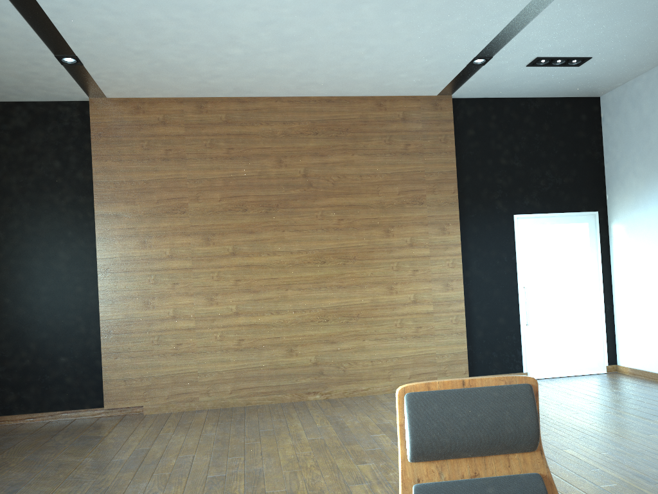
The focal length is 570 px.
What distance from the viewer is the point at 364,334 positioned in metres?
7.04

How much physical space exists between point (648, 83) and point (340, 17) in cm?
413

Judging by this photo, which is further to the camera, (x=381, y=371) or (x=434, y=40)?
(x=381, y=371)

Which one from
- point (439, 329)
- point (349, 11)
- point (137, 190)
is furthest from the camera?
point (439, 329)

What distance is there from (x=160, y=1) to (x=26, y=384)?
14.9ft

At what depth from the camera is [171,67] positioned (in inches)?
231

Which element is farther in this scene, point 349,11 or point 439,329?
point 439,329

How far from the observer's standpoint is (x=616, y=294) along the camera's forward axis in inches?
298

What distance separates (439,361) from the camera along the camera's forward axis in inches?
282

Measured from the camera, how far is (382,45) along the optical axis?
563 centimetres

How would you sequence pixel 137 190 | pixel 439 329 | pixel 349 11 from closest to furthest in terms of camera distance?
pixel 349 11
pixel 137 190
pixel 439 329

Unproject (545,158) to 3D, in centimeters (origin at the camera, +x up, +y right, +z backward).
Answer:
(152, 288, -756)

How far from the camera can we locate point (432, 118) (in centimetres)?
724

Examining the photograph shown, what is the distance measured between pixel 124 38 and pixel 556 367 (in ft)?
20.9

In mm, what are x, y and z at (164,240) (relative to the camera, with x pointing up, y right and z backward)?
(390, -1945, -6717)

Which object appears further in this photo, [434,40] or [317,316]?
[317,316]

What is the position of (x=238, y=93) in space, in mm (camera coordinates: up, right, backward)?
(2135, -1073, -6767)

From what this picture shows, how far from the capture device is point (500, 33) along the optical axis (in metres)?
5.49

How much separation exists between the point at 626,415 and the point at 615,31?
3.72 metres

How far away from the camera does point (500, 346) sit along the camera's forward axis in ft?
24.3

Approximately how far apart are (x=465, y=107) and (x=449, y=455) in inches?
261

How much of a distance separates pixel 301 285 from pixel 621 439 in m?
3.76

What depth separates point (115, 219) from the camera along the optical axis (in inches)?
262
